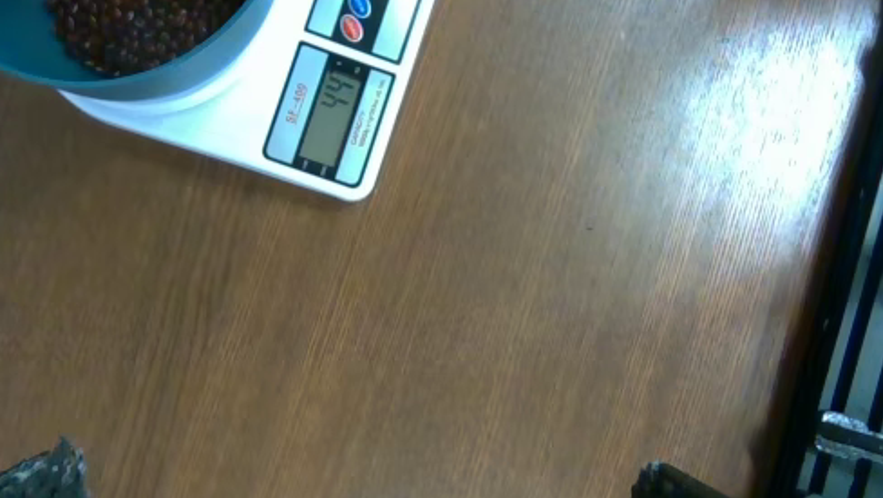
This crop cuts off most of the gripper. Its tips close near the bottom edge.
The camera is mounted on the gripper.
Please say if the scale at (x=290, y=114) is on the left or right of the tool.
Left
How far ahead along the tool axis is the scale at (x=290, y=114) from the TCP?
25.7 cm
